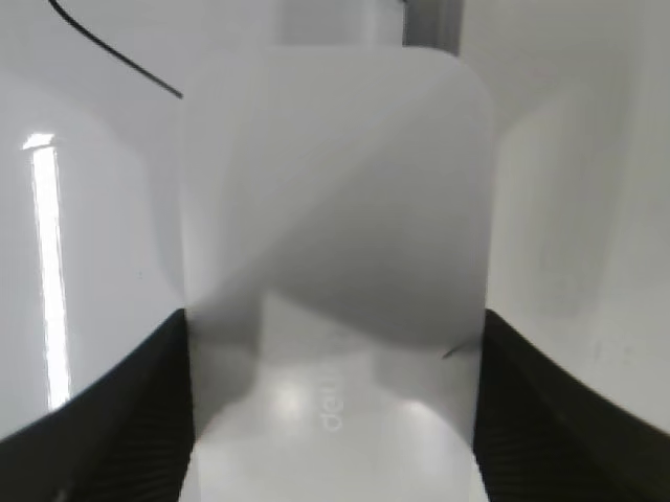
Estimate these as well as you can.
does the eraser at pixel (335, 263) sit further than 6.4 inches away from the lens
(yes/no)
no
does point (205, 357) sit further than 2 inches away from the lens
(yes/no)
yes
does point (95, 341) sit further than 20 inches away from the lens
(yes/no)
no
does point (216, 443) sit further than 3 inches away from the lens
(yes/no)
yes
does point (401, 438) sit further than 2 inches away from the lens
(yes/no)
yes
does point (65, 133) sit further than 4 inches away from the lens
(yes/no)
yes
